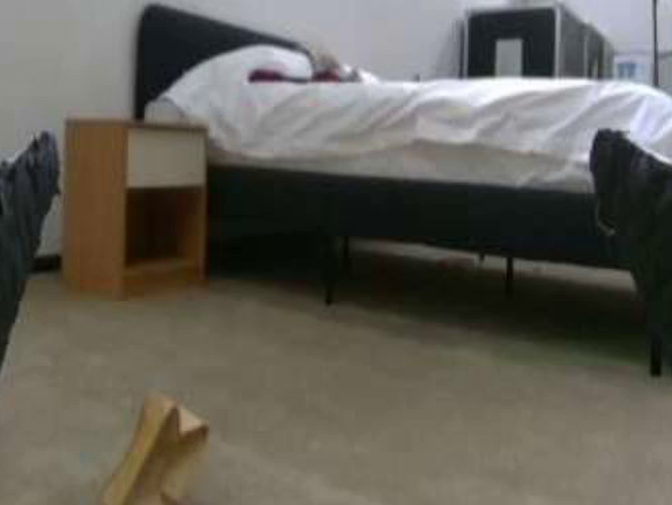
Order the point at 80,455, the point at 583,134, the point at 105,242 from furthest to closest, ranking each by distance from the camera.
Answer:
1. the point at 105,242
2. the point at 583,134
3. the point at 80,455

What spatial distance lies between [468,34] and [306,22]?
1.974 meters

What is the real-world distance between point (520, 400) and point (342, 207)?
88.8 centimetres

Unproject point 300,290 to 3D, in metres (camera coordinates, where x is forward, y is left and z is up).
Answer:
(2.439, 0.137, -0.099)

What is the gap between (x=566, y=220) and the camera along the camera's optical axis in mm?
1842

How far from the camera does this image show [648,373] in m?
1.735

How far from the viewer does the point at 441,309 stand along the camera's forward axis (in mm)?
2250

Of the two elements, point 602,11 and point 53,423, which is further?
point 602,11

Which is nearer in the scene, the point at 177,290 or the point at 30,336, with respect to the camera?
the point at 30,336

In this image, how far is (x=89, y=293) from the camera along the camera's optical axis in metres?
2.168

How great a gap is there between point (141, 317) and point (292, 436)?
869 millimetres

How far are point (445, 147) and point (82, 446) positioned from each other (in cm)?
124.8

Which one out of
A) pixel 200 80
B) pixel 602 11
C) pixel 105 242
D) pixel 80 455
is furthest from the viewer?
pixel 602 11

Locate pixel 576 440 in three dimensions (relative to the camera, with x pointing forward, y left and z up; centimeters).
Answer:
(130.1, -44.2, -25.7)

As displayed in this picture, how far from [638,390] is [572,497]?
619mm

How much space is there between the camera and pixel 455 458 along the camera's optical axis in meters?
1.192

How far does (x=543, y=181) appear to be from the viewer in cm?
185.2

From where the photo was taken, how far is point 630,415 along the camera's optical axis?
146.2cm

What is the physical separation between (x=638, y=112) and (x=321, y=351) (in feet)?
3.014

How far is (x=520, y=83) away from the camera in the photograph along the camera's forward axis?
1.935 meters

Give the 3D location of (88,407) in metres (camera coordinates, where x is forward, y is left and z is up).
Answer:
(1.271, 0.483, -0.224)

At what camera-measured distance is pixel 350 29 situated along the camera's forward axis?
3991mm

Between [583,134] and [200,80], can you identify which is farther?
[200,80]
